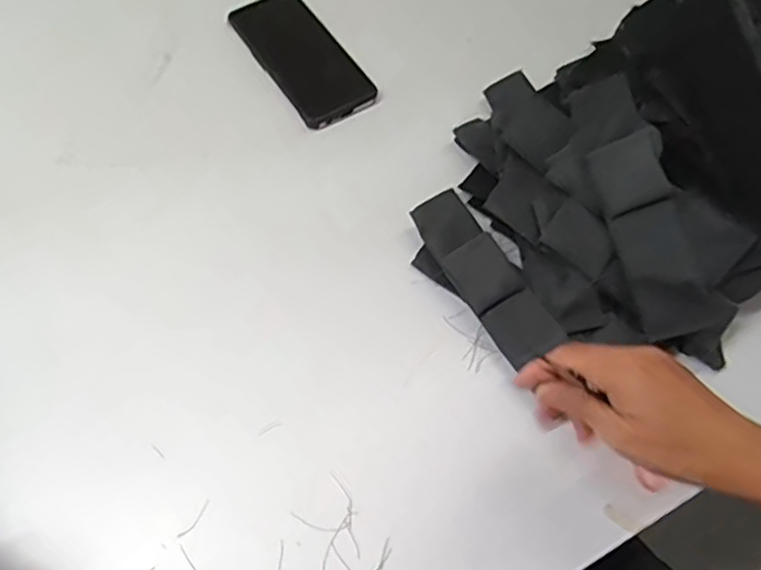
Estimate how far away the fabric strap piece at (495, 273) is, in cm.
50.2
